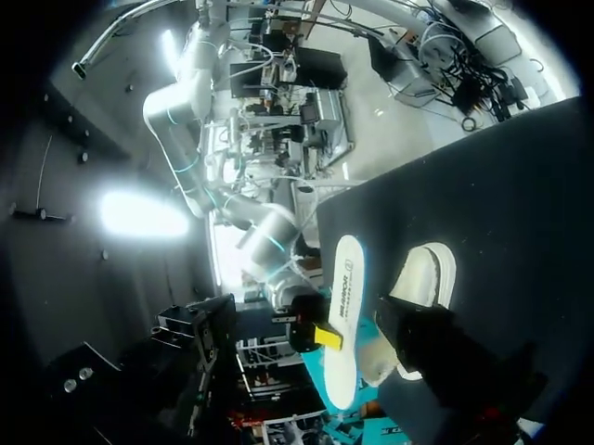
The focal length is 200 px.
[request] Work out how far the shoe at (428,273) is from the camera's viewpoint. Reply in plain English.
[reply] Around 9.1 in.
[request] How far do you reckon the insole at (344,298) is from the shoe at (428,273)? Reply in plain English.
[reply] Around 5.1 in, point to point.
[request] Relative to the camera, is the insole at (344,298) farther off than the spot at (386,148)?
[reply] no
